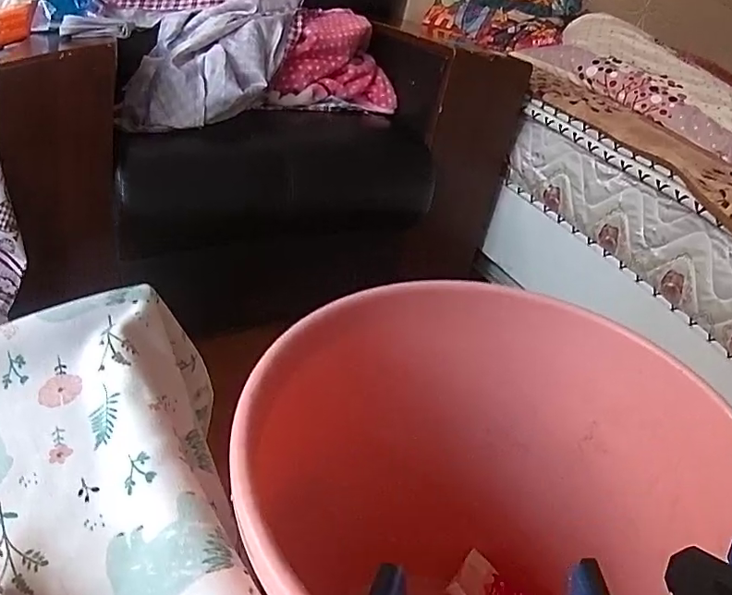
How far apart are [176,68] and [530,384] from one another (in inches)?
32.31

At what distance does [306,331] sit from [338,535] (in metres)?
0.122

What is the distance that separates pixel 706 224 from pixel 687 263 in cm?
7.5

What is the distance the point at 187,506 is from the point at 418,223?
0.942m

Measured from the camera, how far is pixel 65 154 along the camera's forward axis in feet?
2.398

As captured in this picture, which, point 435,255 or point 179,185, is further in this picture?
point 435,255

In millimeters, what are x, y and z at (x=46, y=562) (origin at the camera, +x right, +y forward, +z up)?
(-123, 169, -84)

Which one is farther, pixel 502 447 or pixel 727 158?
pixel 727 158

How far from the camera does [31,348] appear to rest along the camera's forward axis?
250mm

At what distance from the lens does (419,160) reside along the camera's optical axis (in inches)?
40.68

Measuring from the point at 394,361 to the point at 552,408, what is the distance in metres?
0.096

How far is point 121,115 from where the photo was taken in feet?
2.909

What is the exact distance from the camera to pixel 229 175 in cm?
87.4

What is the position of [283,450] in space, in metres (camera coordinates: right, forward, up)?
(-0.033, 0.211, -0.057)

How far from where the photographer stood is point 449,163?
106.1cm

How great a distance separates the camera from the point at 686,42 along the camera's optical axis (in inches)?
73.08

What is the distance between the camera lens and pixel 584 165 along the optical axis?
959 mm

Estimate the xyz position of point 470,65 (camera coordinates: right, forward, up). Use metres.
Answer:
(0.164, 0.958, 0.426)

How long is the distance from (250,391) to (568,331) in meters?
0.170

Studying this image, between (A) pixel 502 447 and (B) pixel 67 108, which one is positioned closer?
(A) pixel 502 447

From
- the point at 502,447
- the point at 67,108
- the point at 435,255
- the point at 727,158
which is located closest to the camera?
the point at 502,447

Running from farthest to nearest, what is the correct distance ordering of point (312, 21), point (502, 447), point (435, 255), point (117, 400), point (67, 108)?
point (435, 255)
point (312, 21)
point (67, 108)
point (502, 447)
point (117, 400)

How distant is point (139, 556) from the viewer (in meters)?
0.174
